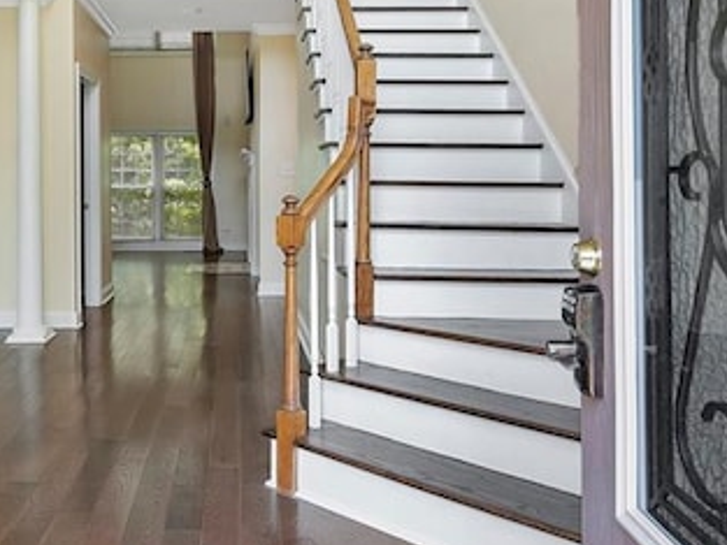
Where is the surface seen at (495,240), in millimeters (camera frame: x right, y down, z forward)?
(556, -150, 3470)

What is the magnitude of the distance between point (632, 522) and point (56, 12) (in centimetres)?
566

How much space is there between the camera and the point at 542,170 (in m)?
3.94

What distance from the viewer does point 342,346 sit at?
3057 millimetres

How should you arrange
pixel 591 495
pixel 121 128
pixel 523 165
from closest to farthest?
pixel 591 495, pixel 523 165, pixel 121 128

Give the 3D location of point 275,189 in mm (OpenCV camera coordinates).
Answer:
(-909, -852, 7596)

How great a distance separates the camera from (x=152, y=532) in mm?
2327

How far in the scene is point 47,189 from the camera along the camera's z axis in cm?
546

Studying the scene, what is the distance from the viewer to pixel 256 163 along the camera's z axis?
775 centimetres

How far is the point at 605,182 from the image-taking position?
3.30 ft

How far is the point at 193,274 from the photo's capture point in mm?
9519

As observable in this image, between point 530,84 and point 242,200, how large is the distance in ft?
29.9

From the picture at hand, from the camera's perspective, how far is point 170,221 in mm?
13431

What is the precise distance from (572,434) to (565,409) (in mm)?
236

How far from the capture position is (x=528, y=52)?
412cm

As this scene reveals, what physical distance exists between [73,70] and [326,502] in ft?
14.1

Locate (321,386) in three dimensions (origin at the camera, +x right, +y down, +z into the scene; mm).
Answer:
(-166, 415, 2831)

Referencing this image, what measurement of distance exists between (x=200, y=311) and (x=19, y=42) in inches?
110

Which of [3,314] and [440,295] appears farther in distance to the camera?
[3,314]

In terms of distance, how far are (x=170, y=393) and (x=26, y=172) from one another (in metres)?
2.26

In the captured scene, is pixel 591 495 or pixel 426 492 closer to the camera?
pixel 591 495

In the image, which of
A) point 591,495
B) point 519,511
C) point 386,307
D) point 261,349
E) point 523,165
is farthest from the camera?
point 261,349
